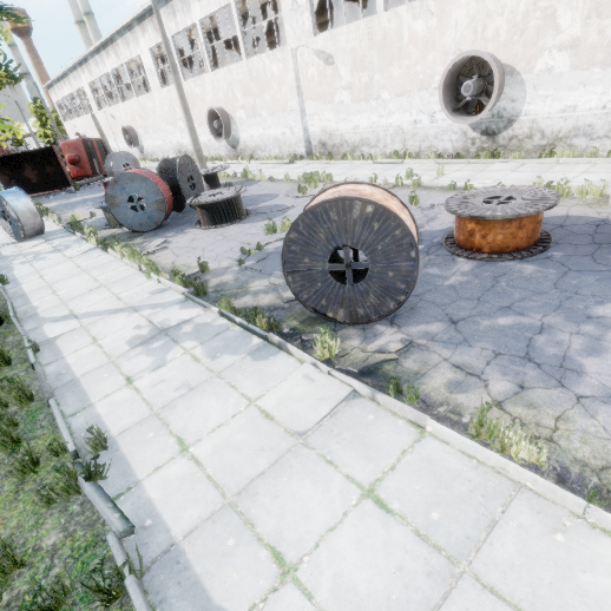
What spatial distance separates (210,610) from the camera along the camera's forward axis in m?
2.91

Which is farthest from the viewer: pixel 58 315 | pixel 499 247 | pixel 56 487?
pixel 58 315

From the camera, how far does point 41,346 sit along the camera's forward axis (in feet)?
24.8

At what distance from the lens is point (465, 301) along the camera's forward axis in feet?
20.7

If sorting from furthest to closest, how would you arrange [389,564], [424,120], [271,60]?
1. [271,60]
2. [424,120]
3. [389,564]

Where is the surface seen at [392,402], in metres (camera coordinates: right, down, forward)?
(1.02, 1.16, 4.38)

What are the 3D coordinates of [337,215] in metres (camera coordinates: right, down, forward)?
(0.46, -1.25, 5.40)

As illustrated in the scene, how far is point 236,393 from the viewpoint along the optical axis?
206 inches

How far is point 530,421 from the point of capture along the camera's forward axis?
398 cm

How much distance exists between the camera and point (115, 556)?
3.31 metres

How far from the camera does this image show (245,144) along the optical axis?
25949 millimetres

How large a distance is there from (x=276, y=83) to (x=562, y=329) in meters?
21.0

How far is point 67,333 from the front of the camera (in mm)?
7865

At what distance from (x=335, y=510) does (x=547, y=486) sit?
1.89 meters

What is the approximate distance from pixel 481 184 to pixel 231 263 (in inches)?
308

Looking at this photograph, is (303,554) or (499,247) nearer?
(303,554)

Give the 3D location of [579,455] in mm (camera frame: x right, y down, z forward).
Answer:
(2643, 1458, 3544)

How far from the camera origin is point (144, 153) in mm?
39622

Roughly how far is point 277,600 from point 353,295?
4.10 metres

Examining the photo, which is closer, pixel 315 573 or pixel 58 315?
pixel 315 573

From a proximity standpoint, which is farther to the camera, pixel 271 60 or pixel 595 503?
pixel 271 60

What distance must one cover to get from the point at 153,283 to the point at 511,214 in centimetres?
800

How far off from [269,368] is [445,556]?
331 cm
